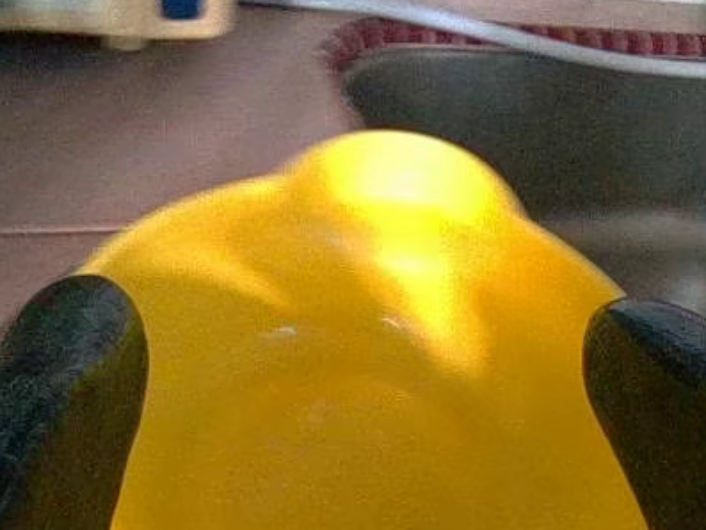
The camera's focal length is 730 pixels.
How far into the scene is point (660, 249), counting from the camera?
22.1 inches
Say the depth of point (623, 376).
3.8 inches
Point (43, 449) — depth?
2.6 inches
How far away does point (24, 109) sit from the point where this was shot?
11.2 inches
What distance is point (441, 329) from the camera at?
6.7 inches
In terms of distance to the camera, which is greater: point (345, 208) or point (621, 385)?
Point (345, 208)
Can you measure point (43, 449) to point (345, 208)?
4.4 inches
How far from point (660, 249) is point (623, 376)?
20.0 inches
